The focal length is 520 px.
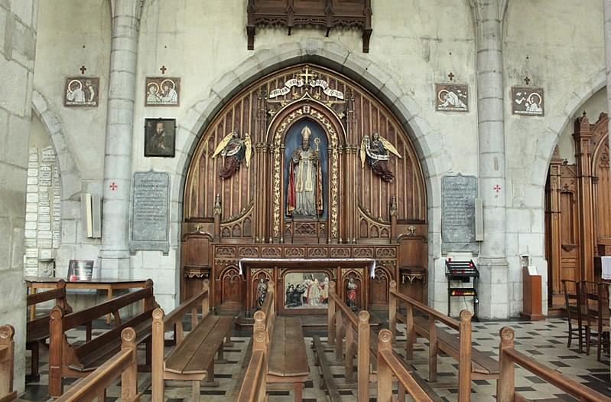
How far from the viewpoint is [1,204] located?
13.9 ft

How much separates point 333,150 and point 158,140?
3086 mm

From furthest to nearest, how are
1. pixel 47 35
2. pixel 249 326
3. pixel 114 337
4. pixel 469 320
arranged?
1. pixel 47 35
2. pixel 249 326
3. pixel 114 337
4. pixel 469 320

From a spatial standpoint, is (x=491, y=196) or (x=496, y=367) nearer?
(x=496, y=367)

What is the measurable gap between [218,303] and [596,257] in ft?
23.2

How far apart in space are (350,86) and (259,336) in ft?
23.8

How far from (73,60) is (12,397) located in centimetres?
704

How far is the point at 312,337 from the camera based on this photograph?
7.06 meters

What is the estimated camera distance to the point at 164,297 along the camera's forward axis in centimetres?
865

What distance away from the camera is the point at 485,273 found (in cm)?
867

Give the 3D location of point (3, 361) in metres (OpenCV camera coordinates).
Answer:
(-1.87, 0.99, 3.22)

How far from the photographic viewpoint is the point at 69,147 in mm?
8734

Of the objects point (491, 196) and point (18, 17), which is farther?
point (491, 196)

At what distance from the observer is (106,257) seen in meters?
8.38

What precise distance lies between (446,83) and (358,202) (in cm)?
262

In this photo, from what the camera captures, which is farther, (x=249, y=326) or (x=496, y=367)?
(x=249, y=326)

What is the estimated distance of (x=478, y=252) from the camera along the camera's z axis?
29.3ft

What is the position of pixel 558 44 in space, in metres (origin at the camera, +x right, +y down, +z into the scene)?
(4.56, -2.83, 9.39)

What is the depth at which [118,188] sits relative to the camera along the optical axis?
27.9 ft

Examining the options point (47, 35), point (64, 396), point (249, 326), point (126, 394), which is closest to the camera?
point (64, 396)

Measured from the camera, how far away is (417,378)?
4.70m

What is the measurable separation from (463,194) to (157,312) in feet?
21.7

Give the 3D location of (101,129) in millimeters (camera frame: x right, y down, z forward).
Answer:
(-3444, -1213, 8789)
